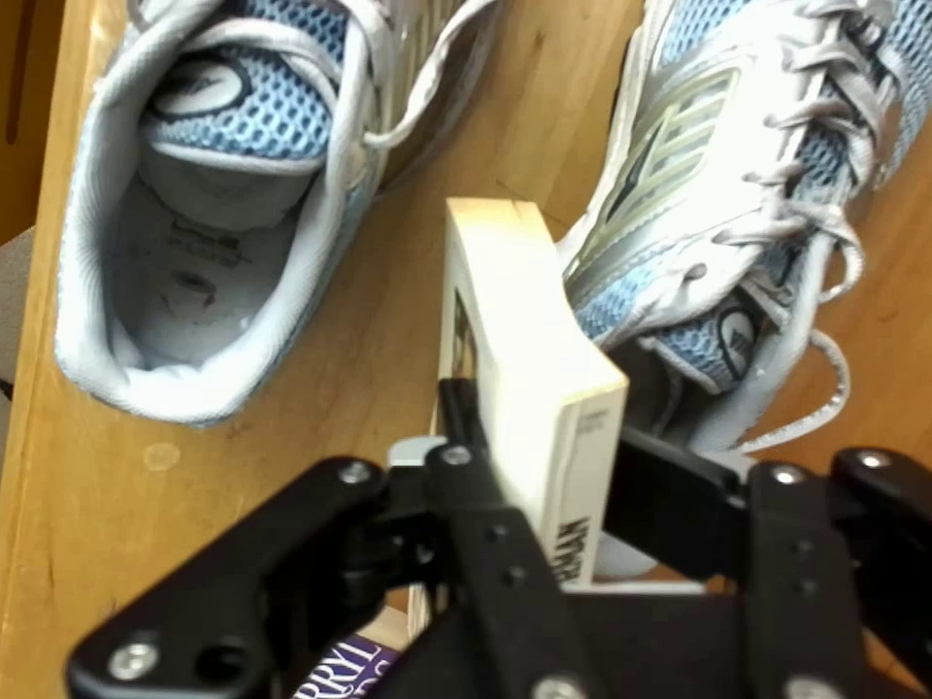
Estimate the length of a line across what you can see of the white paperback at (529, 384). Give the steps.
Real size ≈ 2.5 cm
Edge pixels: (479, 411), (598, 349)
Size in pixels = sqrt((598 - 479)^2 + (411 - 349)^2) = 134 px
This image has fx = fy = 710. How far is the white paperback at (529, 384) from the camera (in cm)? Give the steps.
Distance = focal length * real size / size in pixels = 710 * 2.5 / 134 = 13.2 cm
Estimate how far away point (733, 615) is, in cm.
8.4
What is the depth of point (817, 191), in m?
0.201
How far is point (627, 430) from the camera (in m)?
0.136
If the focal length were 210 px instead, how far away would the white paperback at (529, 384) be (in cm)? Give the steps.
Distance = focal length * real size / size in pixels = 210 * 2.5 / 134 = 3.9 cm
